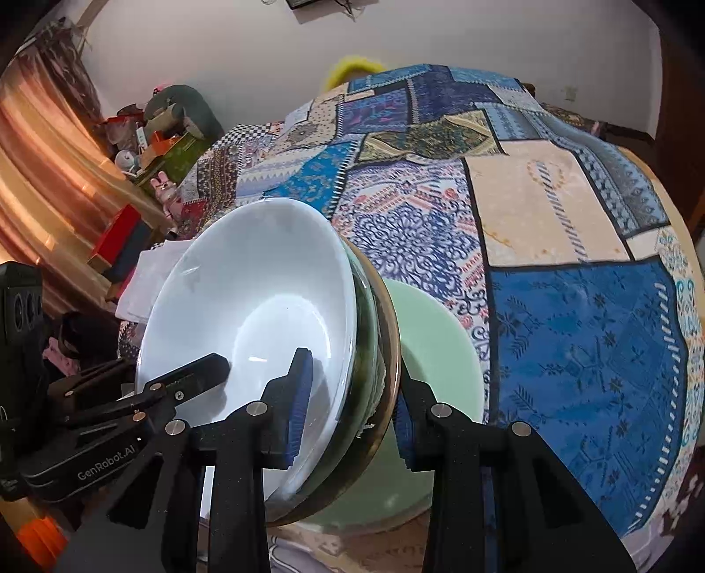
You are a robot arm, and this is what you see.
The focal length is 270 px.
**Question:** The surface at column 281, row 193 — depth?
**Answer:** approximately 0.417m

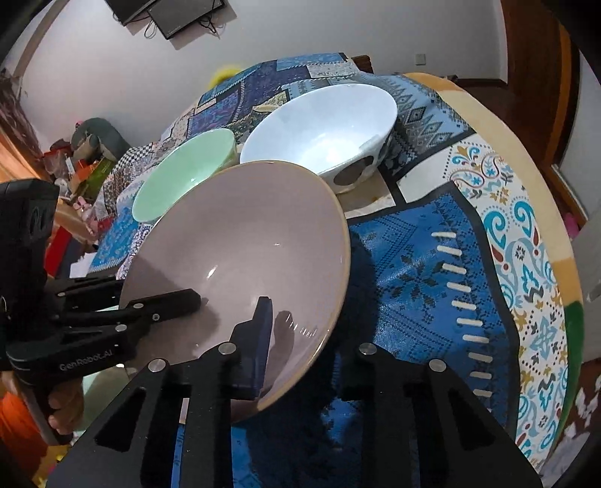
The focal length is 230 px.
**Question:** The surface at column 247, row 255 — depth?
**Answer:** approximately 0.160m

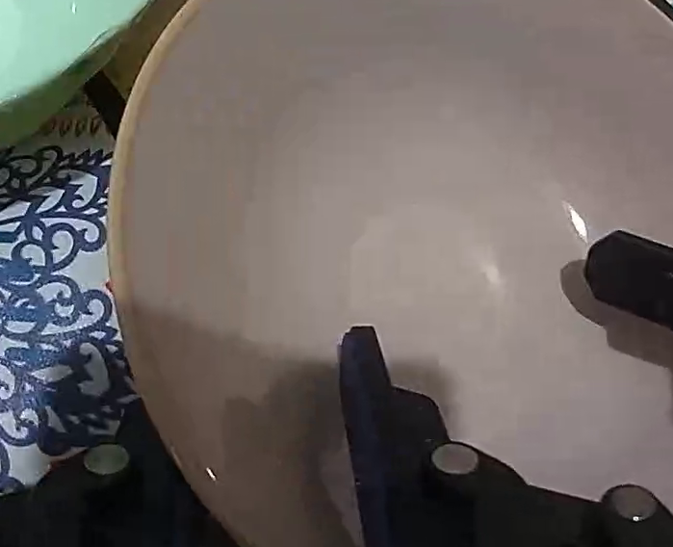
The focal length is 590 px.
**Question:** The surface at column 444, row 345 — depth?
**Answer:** approximately 0.139m

